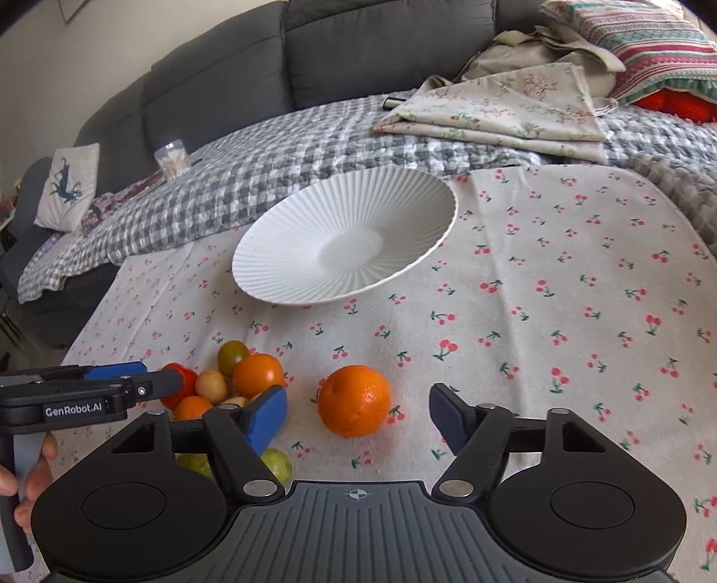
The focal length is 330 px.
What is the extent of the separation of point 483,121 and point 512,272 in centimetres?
22.9

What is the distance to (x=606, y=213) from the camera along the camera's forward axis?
24.1 centimetres

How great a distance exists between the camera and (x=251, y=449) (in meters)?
0.071

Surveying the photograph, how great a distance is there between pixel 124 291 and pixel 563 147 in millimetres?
658

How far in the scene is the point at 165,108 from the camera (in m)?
0.854

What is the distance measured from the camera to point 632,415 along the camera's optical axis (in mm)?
137

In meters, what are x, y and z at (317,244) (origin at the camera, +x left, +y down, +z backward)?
(0.044, -0.068, -0.342)

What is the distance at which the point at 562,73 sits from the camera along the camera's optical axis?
1.113ft

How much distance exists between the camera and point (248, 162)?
0.464 meters

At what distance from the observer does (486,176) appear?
0.321 meters

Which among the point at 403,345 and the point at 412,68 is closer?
the point at 403,345

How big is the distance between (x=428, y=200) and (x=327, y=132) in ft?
0.914

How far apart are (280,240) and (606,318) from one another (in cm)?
30.6

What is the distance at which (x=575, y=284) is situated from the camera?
0.214m

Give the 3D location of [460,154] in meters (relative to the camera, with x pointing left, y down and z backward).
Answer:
(-0.118, -0.183, -0.352)

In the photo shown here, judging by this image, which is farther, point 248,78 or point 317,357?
point 248,78

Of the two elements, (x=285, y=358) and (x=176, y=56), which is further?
(x=176, y=56)
